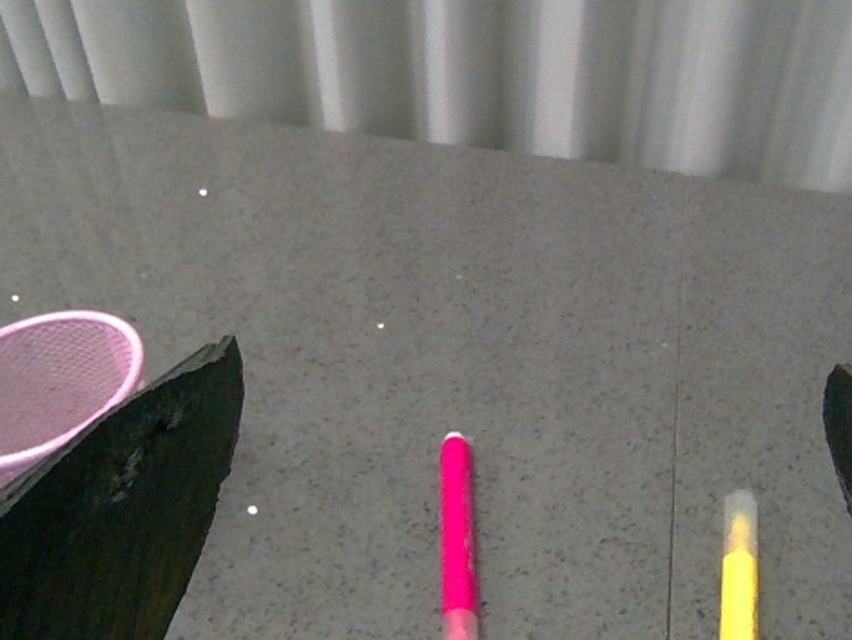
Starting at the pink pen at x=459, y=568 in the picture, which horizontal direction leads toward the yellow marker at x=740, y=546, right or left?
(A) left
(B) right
(B) right
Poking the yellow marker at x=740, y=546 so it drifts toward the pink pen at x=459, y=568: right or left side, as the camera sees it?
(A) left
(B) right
(B) right
